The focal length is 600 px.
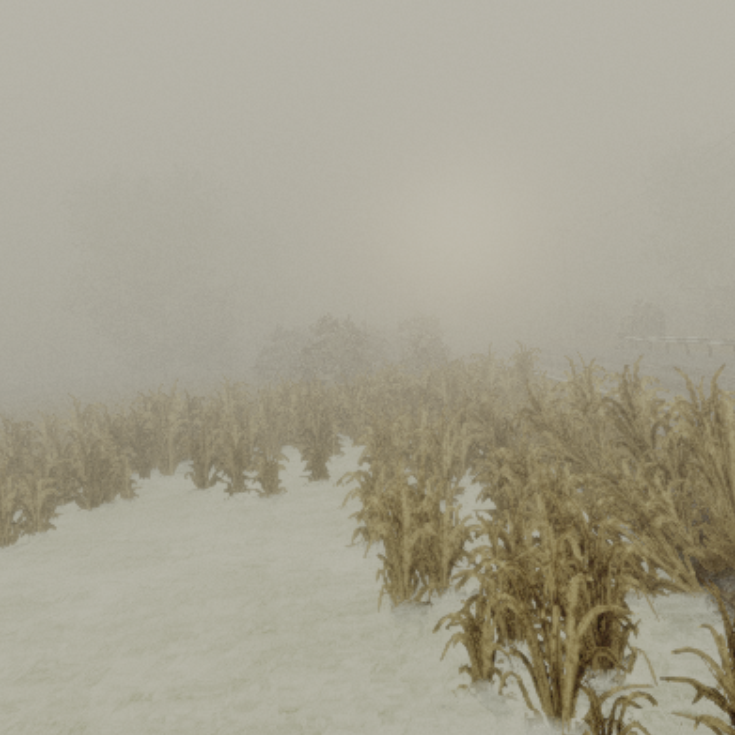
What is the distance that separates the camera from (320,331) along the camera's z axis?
29.2 metres

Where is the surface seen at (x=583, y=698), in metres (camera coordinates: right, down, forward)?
(1.82, 2.76, 5.11)

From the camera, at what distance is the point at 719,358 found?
24.1 meters

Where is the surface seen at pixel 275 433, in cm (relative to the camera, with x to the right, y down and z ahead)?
(-236, 168, 1587)

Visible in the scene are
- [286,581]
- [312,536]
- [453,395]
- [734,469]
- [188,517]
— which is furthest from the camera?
[453,395]

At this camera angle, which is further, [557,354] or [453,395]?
[557,354]

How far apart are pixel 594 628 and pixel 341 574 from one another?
477cm

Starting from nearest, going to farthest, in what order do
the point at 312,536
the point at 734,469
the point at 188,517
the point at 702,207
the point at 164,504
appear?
the point at 734,469 < the point at 312,536 < the point at 188,517 < the point at 164,504 < the point at 702,207

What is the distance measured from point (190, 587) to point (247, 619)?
1.67 metres

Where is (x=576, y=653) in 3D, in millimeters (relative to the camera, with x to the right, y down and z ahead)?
(1506, 2043, 4368)

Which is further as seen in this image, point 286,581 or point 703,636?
point 286,581

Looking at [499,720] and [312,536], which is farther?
[312,536]

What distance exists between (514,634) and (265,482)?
22.9ft

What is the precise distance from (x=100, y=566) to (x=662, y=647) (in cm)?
853

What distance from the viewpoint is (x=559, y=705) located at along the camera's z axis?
446cm

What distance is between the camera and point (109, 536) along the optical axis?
457 inches

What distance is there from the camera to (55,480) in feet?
37.2

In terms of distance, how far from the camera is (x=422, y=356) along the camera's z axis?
30.2 m

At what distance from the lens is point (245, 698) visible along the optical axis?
6.25 meters
